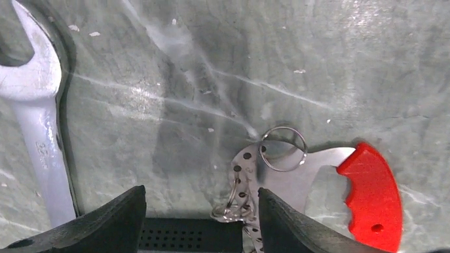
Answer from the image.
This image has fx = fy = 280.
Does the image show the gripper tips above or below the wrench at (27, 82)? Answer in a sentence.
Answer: In the image, the gripper tips are below the wrench at (27, 82).
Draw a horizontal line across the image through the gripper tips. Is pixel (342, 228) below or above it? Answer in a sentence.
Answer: In the image, pixel (342, 228) is below the gripper tips.
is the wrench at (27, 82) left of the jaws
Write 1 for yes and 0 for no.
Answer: 1
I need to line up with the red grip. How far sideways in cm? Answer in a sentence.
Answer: Lining my fingers up with the red grip takes a sideways move of 9.5 cm to the right.
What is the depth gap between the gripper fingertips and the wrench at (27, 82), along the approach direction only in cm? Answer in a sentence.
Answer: For the fingertips to be even with the wrench at (27, 82), the arm must advance 2.5 cm.
